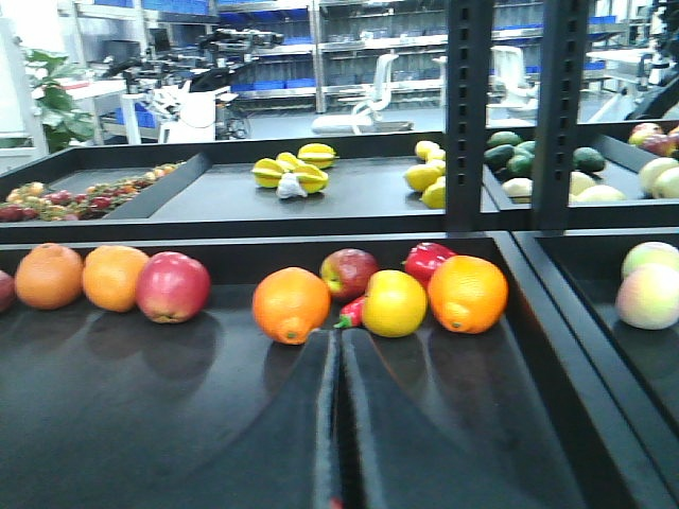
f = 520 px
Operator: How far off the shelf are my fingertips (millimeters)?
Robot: 288 millimeters
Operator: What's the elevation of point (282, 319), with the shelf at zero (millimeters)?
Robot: 45 millimeters
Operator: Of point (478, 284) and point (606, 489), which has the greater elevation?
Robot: Point (478, 284)
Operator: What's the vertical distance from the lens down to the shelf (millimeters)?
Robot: 360 millimeters
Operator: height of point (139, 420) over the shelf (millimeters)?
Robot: 0 millimeters
